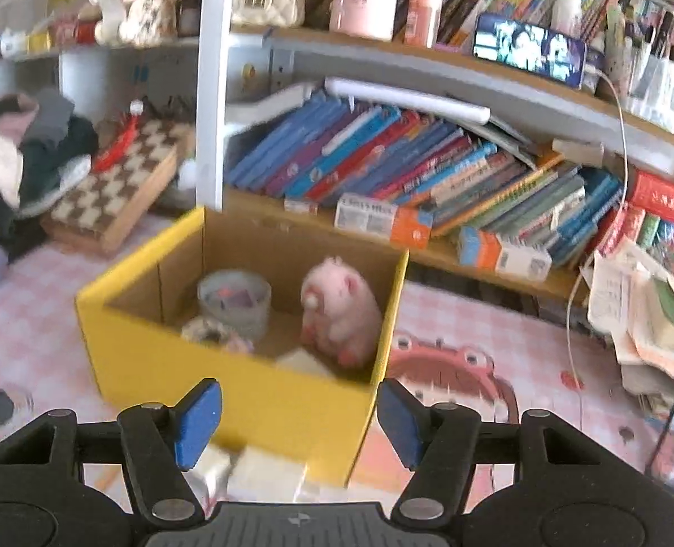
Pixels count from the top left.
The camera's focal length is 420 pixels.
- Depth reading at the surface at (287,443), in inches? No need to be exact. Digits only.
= 12
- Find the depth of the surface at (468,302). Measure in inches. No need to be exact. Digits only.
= 23
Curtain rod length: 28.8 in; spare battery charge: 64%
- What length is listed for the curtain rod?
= 28.8 in
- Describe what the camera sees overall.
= A cluttered desk with a pink and white checked cover stands below shelves crowded with books and other items. An open yellow box on the desk holds a pink plush toy and a round container. Black gripper parts with blue pads show along the bottom edge.
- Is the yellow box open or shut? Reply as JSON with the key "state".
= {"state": "open"}
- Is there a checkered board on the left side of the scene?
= Yes, there is.
